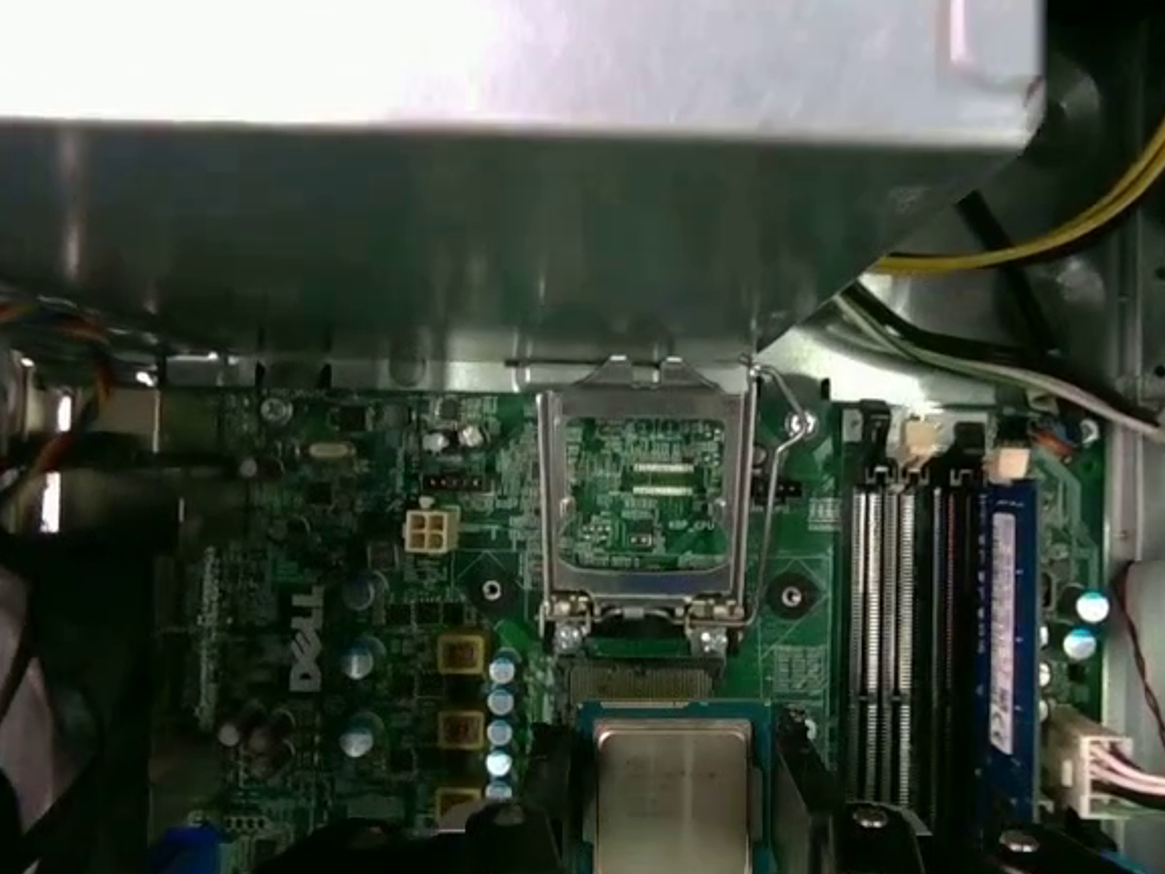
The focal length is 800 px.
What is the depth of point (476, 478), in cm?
20.0
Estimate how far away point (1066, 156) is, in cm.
21.4
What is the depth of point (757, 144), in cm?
6.3
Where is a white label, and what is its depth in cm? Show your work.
Position in the image: (1002, 522)
Opposite edges: (1001, 749), (1004, 514)
Apparent size = sqrt((1004 - 1001)**2 + (749 - 514)**2) = 235 px
Real size ~ 5.3 cm
Distance from the camera = focal length * real size / apparent size = 800 * 5.3 / 235 = 18.0 cm
